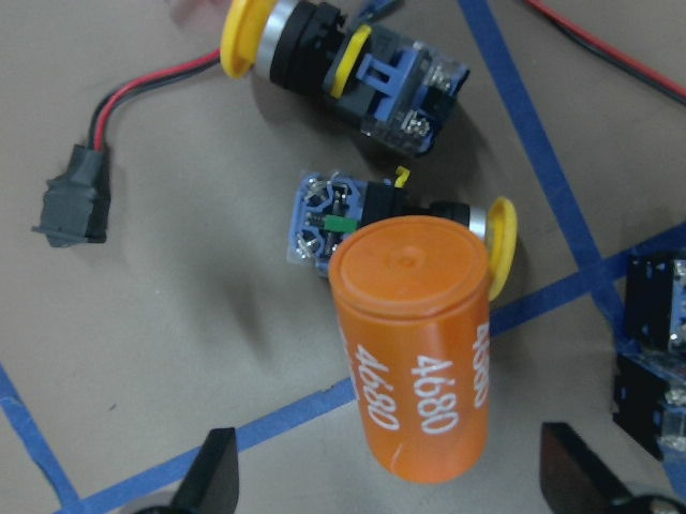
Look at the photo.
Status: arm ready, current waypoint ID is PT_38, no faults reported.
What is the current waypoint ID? PT_38
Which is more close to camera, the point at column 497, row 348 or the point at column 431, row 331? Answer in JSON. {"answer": "point at column 431, row 331"}
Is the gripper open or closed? It looks open
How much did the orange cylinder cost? I can't tell its price from a photo.
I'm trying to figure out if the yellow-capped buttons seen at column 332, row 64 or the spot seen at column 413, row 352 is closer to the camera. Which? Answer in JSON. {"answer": "spot seen at column 413, row 352"}
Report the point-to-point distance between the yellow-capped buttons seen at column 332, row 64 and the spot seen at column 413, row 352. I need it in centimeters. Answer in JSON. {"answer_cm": 9.2}
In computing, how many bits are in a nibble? Four bits
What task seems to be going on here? Probably picking up the orange cylinder
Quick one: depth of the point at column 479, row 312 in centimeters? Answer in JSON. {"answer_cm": 13.6}
